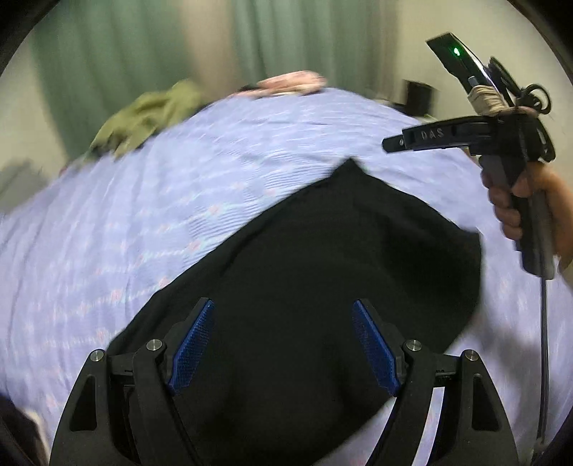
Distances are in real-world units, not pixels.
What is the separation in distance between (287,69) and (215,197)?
68.16 inches

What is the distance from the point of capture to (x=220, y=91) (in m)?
1.404

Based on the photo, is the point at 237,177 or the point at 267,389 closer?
the point at 267,389

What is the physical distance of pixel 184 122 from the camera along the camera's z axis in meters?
0.683

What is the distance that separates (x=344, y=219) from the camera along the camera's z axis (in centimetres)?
27.2

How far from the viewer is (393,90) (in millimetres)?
1759

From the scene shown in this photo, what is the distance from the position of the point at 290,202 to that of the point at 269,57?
1733 mm

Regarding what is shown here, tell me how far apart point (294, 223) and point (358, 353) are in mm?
166

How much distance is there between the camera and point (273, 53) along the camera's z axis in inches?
49.68

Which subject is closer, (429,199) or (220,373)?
(220,373)

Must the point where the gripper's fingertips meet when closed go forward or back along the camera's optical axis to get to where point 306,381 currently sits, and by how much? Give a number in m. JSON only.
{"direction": "forward", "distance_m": 0.029}

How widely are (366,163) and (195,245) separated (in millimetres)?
325

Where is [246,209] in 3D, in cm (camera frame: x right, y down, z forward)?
(-5.5, -4.9, 31.0)

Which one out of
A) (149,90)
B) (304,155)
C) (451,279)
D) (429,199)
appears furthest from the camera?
(149,90)

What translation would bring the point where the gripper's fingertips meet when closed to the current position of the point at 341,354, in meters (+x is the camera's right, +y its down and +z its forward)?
(0.050, 0.062, 0.040)

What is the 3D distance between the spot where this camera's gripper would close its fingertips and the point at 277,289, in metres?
0.090

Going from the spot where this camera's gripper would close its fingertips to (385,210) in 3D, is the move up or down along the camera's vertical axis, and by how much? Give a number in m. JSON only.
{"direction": "up", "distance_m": 0.080}

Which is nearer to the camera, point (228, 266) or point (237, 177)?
point (228, 266)

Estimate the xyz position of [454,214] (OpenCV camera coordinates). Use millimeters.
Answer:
(286, -50, 287)

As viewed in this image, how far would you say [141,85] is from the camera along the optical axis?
3.681 feet

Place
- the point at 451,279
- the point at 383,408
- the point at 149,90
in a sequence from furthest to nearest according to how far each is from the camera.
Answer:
the point at 149,90 > the point at 451,279 > the point at 383,408

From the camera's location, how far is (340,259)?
23.4 centimetres

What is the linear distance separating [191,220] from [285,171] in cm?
17.3

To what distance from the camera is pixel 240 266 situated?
242 millimetres

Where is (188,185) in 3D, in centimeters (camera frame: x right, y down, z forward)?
(-17.3, -10.6, 36.3)

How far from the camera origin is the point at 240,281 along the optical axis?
0.230m

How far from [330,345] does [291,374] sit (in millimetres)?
43
